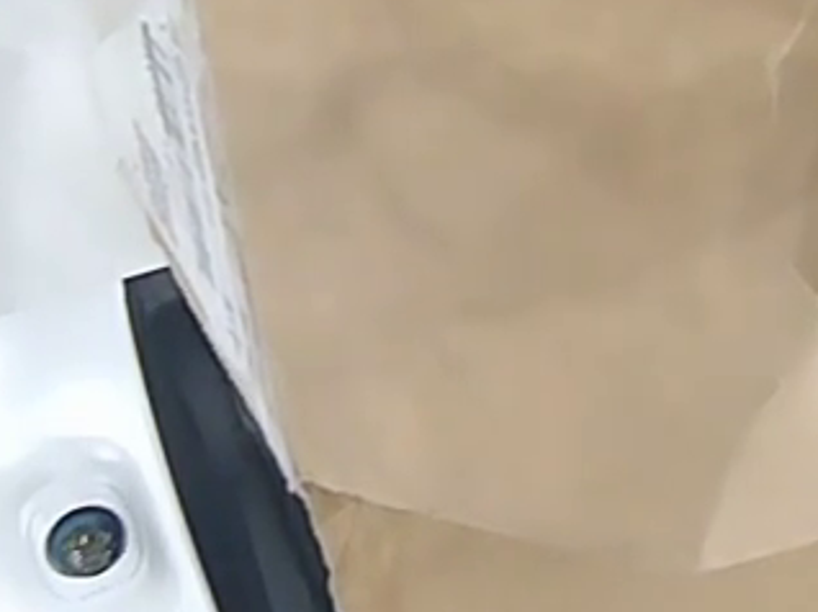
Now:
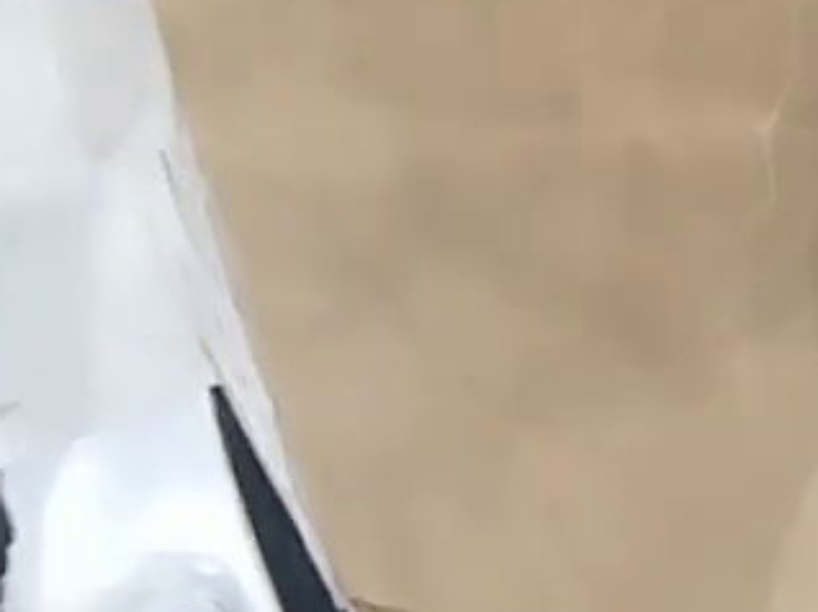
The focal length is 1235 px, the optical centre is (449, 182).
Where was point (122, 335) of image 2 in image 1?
[60, 218]
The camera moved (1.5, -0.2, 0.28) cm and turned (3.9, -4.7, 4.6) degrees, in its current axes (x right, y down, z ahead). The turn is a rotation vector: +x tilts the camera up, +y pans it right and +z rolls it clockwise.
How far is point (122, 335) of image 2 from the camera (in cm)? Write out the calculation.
Match in image 1: (60, 218)
Lens distortion: small
With the camera's turn undone = (60, 218) rotated by (-3.9, 4.7, -4.6) degrees = (174, 327)
Parallax in x = 174 - 122 = 52 px
Pixels from centre = 174 - 449 = -275 px
Depth = (focal length * move right - pixels from centre * move ahead) / parallax = (1235 * 1.5 - (-275) * 0.28) / 52 = (1852.5 - (-77)) / 52 = 1929.5 / 52 = 37.1 cm
